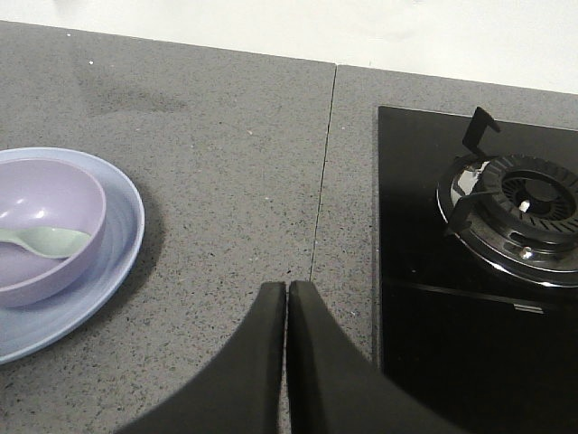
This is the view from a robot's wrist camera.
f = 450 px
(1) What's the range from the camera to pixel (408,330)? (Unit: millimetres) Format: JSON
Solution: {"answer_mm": 346}
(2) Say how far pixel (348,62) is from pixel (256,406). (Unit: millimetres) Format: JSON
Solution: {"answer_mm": 640}
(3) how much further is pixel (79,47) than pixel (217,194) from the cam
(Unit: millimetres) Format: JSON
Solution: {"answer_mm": 205}
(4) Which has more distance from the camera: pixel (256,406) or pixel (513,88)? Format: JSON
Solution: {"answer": "pixel (513,88)"}
